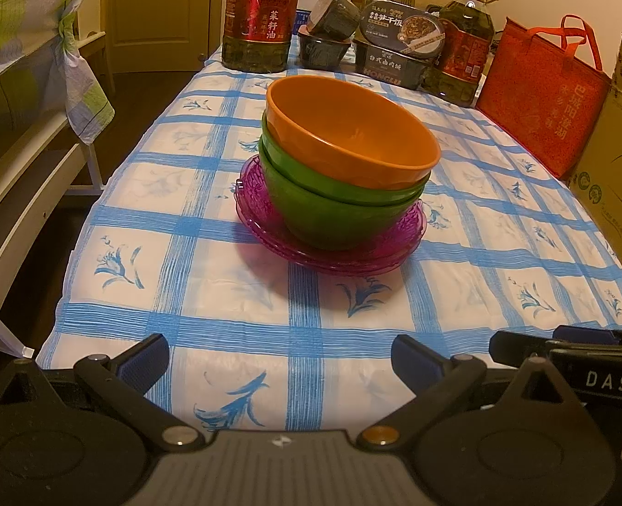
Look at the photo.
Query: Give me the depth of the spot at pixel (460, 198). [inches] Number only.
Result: 17.9
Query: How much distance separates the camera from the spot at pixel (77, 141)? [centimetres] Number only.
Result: 78.0
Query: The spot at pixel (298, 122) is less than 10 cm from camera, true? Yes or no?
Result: no
